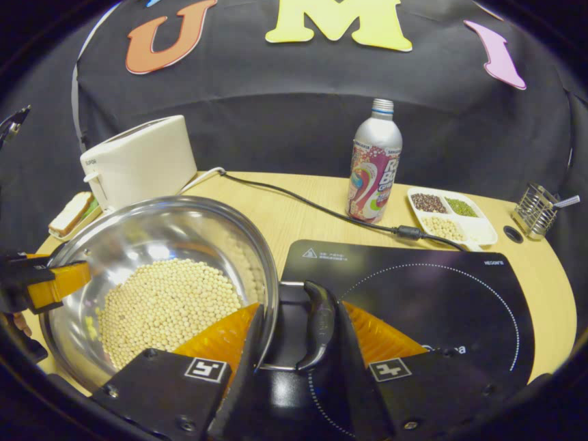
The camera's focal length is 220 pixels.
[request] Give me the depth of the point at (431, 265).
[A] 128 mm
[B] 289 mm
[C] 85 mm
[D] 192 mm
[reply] [D] 192 mm
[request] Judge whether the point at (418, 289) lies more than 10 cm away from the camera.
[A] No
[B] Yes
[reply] [B] Yes
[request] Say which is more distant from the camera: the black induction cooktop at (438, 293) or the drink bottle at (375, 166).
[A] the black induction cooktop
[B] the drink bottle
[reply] [B] the drink bottle
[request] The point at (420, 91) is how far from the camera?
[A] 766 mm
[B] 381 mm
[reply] [B] 381 mm
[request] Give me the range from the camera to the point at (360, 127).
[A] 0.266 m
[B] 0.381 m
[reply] [A] 0.266 m
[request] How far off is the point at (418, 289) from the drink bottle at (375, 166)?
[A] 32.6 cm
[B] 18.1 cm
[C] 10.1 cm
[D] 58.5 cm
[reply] [B] 18.1 cm
